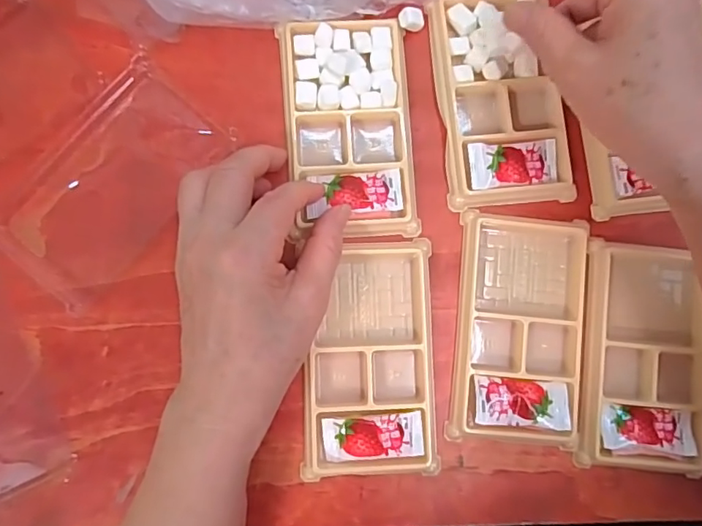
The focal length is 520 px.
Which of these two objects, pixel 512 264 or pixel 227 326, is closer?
pixel 227 326

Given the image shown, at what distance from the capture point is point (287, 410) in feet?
1.016

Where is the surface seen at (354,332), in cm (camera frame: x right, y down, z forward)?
(0.2, 4.2, 31.5)

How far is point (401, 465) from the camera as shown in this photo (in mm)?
301

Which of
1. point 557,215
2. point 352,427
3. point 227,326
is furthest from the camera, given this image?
point 557,215

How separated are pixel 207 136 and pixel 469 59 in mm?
170

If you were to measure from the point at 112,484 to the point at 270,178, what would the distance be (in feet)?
0.652

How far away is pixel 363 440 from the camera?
0.979ft

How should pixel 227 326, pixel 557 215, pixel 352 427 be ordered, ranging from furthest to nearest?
1. pixel 557 215
2. pixel 352 427
3. pixel 227 326

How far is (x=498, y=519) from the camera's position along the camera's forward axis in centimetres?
30.8

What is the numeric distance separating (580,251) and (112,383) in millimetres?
288

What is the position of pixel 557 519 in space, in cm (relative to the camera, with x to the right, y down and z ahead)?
(12.3, 15.4, 31.2)

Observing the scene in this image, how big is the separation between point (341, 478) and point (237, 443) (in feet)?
0.271

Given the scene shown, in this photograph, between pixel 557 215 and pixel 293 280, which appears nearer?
pixel 293 280

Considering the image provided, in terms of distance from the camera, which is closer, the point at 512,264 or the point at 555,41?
the point at 555,41

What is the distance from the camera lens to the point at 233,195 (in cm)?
26.7

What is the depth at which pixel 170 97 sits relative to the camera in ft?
1.056

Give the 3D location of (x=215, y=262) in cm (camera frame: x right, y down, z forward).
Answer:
(-6.4, 0.0, 24.6)

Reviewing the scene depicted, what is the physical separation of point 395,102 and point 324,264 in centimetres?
11.5

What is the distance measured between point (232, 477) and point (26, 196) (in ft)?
0.676

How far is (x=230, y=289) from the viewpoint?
246 mm

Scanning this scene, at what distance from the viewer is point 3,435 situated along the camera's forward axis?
0.967 ft

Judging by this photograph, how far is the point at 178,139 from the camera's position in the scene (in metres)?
0.323
